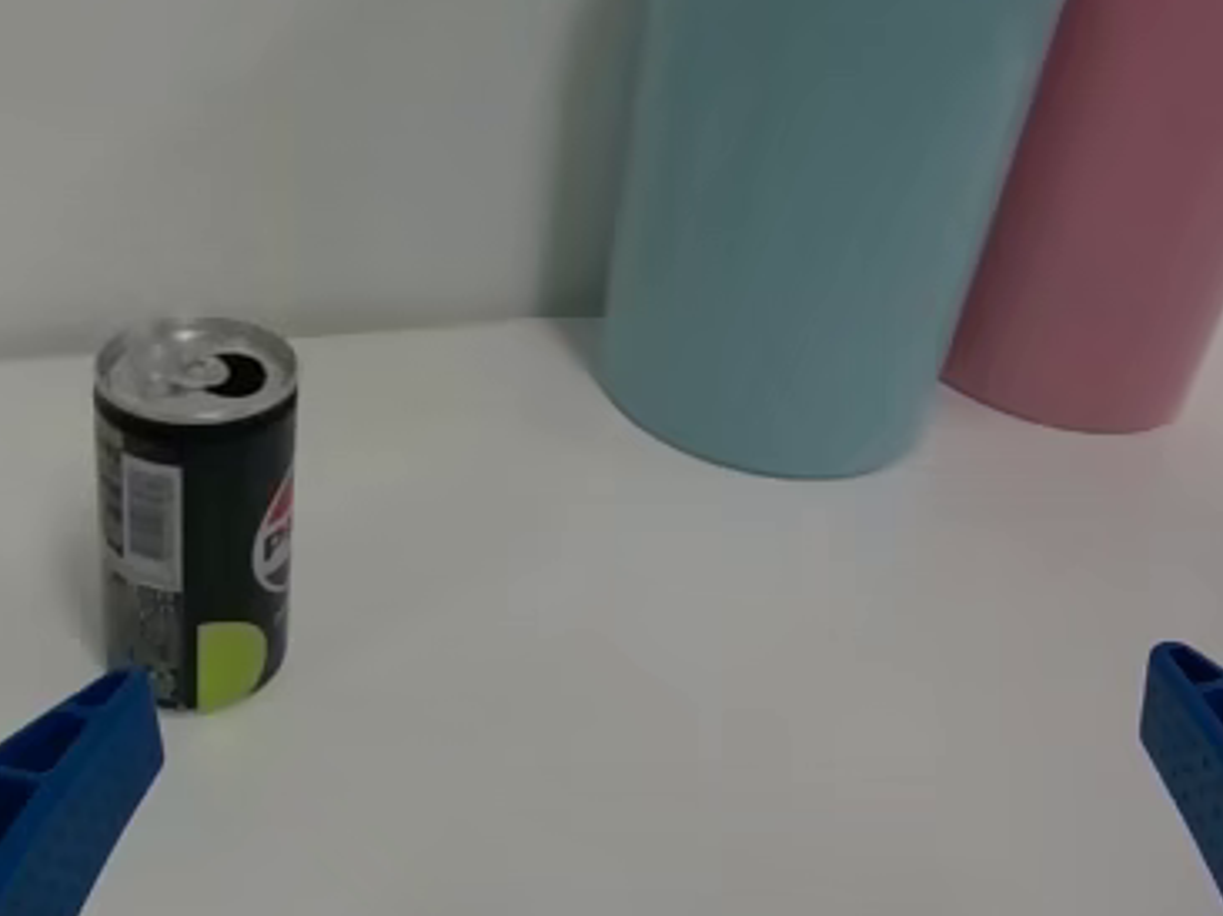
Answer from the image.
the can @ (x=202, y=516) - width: 5.0 centimetres.
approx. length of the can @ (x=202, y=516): 11.1 centimetres.
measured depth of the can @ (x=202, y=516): 34.3 centimetres.
